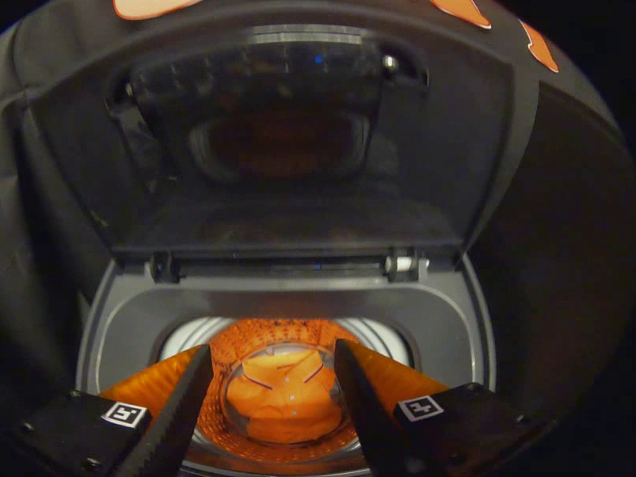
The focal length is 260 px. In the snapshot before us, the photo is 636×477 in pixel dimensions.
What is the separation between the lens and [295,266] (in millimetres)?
239

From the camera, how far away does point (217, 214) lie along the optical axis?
20.8 cm

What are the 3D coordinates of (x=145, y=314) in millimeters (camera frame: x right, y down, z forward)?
(-181, 95, 216)

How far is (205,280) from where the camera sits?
0.735 feet

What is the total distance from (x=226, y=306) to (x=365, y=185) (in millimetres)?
187

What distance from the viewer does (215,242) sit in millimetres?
228

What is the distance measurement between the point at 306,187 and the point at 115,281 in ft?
0.778

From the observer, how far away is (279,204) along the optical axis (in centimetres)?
20.7

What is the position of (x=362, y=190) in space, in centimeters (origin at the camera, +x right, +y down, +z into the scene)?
(3.7, -4.4, 20.1)

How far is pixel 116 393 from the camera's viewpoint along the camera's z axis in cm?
6.1

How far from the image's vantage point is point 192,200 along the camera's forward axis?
19.7 centimetres

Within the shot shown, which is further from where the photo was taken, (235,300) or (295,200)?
(235,300)

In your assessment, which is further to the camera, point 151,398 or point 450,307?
point 450,307

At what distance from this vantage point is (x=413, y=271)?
0.763 feet

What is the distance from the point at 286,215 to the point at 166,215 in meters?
0.112

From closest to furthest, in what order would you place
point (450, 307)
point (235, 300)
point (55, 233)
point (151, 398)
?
point (151, 398), point (450, 307), point (235, 300), point (55, 233)

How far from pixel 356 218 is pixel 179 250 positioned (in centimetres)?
17.3

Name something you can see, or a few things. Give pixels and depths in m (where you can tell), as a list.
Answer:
- orange garment [282, 400]
- drum [232, 341]
- top-loading washing machine [130, 325]: 0.196 m
